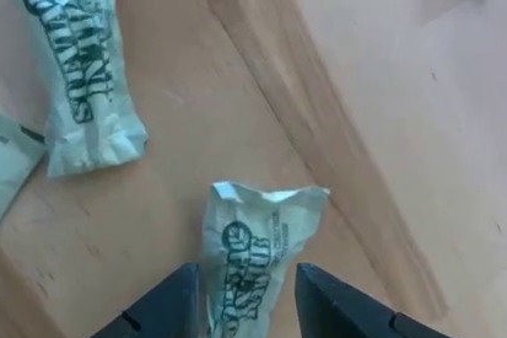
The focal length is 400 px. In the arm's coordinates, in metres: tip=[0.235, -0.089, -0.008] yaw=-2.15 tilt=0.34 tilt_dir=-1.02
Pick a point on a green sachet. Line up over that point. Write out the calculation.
Green sachet: pixel (254, 283)
Spot straight below the gripper: (258, 285)
Error right in the picture ≈ -0.002 m
Error up in the picture ≈ 0.001 m
Picture right, in the arm's axes = (cos(yaw), sin(yaw)) = (cos(-2.15), sin(-2.15)) = (-0.547, -0.837)
Picture up, in the arm's axes = (-sin(yaw), cos(yaw)) = (0.837, -0.547)
Move = error right × picture right + error up × picture up = -0.002 × (-0.547, -0.837) + 0.001 × (0.837, -0.547) = (0.002, 0.001) m
New position = tip + move = (0.235, -0.089) + (0.002, 0.001) = (0.237, -0.088) m
Distance to move = √(0.002² + 0.001²) = 0.002 m
Lined up before the move (within 0.02 m)? 0.002 < 0.02, so yes
